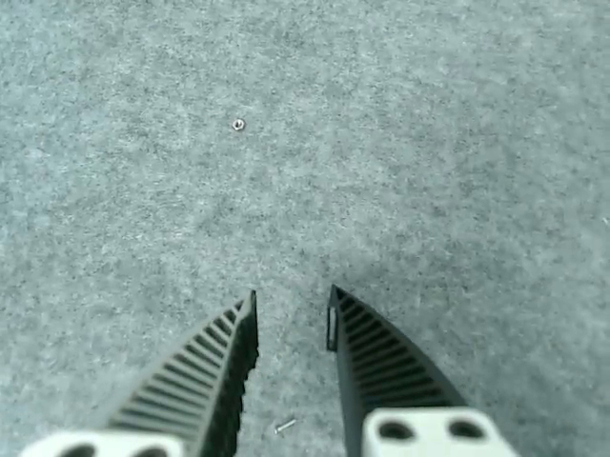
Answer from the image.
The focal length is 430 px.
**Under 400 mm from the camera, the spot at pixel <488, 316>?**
yes

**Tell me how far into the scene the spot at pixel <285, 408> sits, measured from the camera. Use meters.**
0.165 m

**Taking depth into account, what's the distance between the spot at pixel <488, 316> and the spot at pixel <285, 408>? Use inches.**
3.4 in

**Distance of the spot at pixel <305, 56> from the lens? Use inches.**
7.2 in

